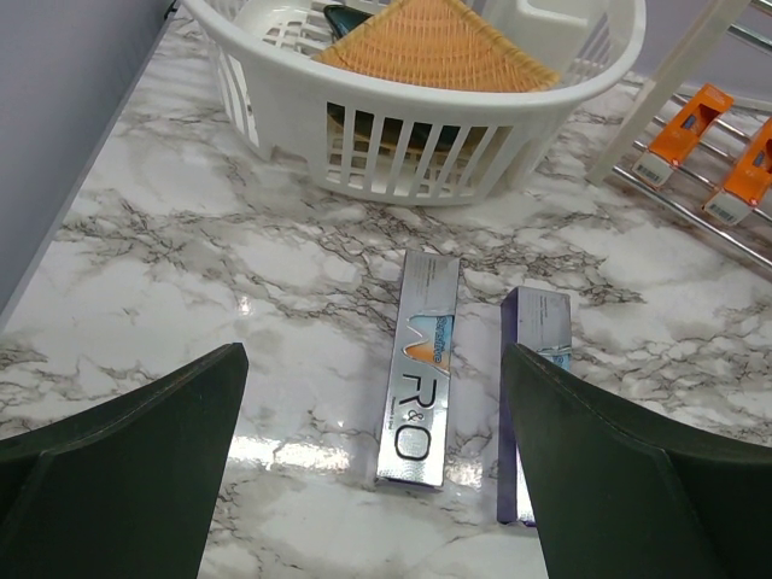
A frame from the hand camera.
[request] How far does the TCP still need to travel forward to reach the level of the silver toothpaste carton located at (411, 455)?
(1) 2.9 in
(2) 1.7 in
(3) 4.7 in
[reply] 2
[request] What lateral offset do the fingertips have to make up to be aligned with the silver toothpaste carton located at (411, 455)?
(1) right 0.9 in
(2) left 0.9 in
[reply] 1
